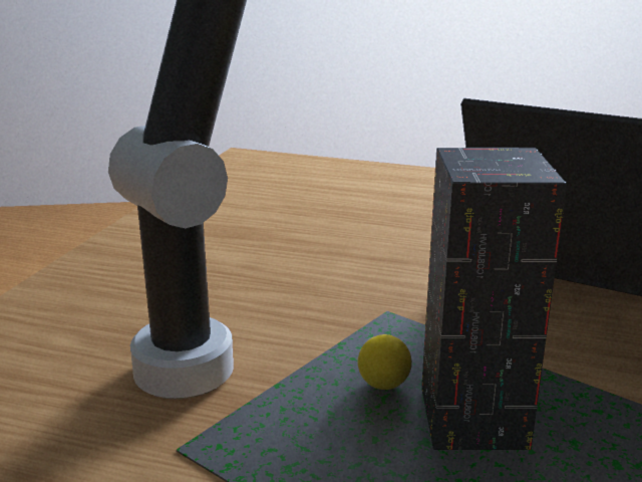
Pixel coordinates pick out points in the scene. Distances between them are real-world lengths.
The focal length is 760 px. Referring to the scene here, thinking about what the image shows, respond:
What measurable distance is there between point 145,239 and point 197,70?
0.423ft

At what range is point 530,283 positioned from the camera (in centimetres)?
47.9

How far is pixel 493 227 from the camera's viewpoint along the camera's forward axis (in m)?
0.464

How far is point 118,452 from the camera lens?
53.5 centimetres

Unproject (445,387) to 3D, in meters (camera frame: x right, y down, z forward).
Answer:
(0.084, 0.099, 0.511)

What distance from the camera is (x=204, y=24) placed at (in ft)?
1.702

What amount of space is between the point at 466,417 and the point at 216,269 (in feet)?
1.209

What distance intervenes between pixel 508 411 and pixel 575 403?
9.4 cm

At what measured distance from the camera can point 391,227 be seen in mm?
916

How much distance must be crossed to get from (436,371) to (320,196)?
20.85 inches

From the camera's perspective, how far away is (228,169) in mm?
1125

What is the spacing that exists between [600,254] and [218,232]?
429 mm

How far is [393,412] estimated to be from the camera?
0.573 m

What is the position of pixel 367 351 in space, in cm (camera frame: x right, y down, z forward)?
(3.6, 8.6, 58.5)

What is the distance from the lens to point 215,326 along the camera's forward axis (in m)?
0.626

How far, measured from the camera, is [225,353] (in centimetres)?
60.0

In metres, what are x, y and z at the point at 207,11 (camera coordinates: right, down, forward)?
(-0.077, -0.156, 0.517)
